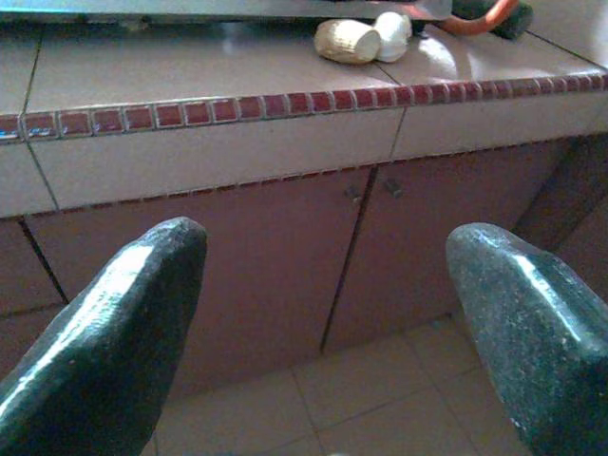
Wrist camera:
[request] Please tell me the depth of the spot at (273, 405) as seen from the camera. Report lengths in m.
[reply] approx. 0.788 m
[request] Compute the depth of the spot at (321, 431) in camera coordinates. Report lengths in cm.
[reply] approx. 76.7 cm
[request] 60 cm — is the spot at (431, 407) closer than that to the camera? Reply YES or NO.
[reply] NO
